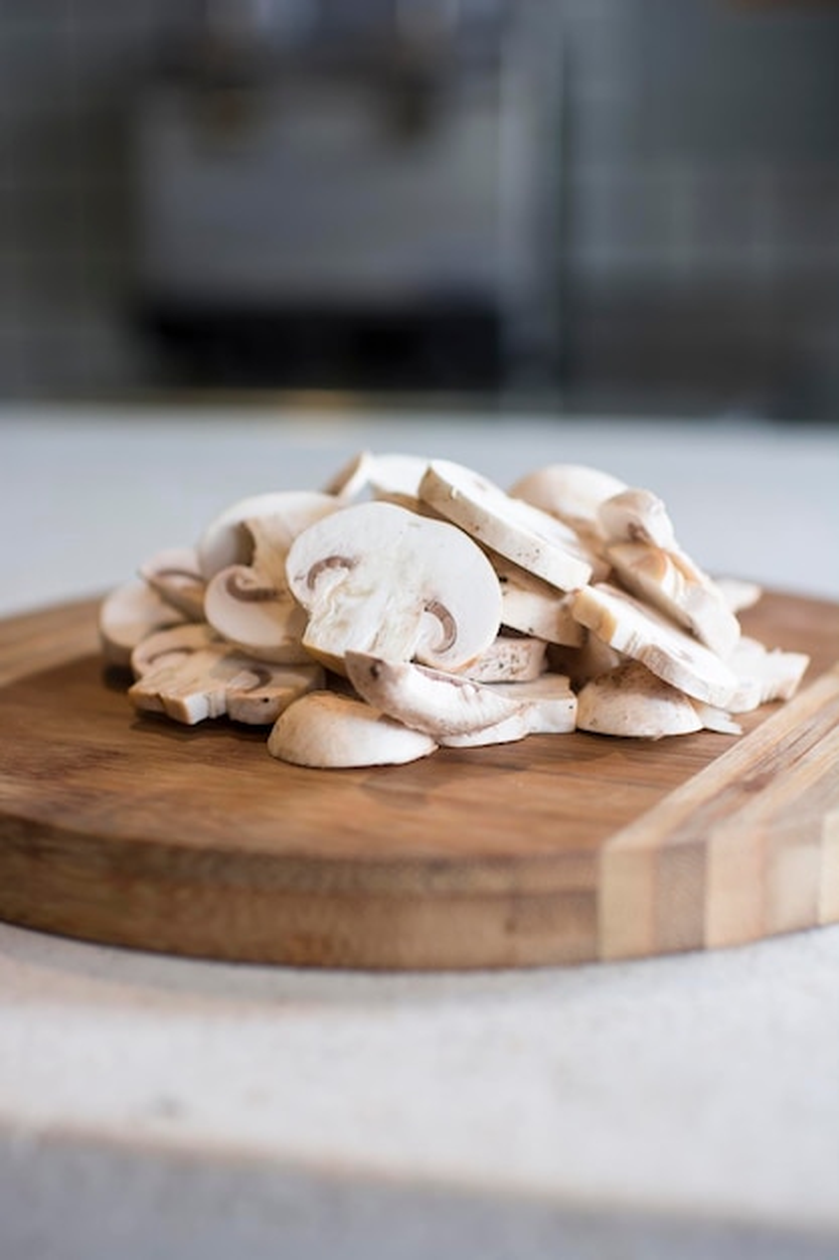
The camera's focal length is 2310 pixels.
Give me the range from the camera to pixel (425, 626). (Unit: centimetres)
49.7
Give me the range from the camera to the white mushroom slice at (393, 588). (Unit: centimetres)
50.2
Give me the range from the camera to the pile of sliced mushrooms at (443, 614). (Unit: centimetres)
49.8
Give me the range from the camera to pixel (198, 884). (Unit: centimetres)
43.7
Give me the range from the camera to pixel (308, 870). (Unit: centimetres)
43.5
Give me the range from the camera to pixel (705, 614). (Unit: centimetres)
52.2
